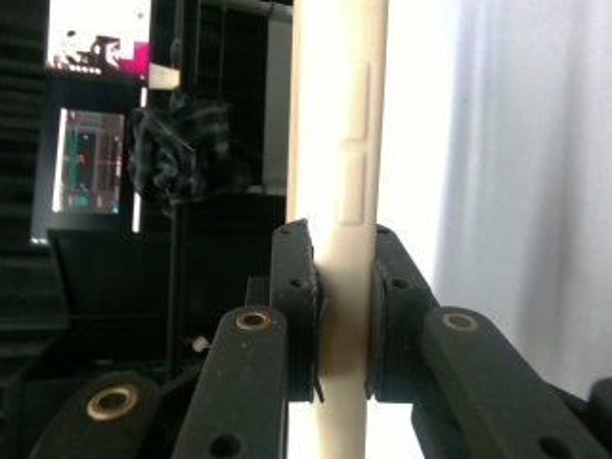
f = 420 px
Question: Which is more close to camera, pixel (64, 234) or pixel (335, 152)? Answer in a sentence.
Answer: Weighing pixel (64, 234) against pixel (335, 152) for camera distance, the nearer is pixel (335, 152).

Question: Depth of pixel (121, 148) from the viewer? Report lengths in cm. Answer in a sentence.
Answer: Along the camera's viewing axis, pixel (121, 148) is 159 cm out.

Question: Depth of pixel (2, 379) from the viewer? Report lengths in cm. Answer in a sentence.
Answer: By my estimate, pixel (2, 379) is 180 cm from the camera.

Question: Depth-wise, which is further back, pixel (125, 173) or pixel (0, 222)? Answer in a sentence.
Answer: Between pixel (0, 222) and pixel (125, 173), the one that lies farther from the camera is pixel (0, 222).

